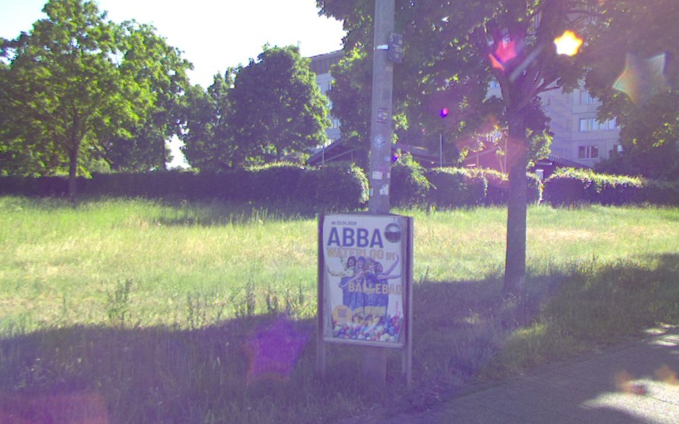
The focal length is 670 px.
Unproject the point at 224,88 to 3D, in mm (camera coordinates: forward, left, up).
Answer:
(36369, 6253, 6469)

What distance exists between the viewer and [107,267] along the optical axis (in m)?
11.6

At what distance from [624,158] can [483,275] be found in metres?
64.7

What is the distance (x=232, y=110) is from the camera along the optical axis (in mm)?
36288

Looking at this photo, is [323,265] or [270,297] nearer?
[323,265]

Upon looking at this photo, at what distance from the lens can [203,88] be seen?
4622cm

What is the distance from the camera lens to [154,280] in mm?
9938

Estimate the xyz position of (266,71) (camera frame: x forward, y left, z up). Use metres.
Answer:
(36.14, 3.96, 7.35)

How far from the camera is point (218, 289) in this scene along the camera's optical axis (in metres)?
8.78

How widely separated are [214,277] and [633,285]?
6.50 meters

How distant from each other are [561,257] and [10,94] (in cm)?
2303

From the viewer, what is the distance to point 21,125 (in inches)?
1034

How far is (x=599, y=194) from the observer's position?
40.6 metres

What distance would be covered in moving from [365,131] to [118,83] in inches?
448

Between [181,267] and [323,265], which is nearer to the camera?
[323,265]

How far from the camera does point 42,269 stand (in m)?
11.2

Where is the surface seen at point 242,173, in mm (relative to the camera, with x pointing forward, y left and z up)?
(32604, 4732, 1794)

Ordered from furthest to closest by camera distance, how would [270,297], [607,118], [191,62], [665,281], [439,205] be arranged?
[191,62] → [439,205] → [607,118] → [665,281] → [270,297]

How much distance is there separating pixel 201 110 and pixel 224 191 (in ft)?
34.2

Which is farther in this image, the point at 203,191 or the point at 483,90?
the point at 203,191

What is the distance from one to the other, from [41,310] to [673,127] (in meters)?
13.4

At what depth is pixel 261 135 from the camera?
36467mm

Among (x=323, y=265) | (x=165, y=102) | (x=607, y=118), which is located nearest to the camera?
(x=323, y=265)
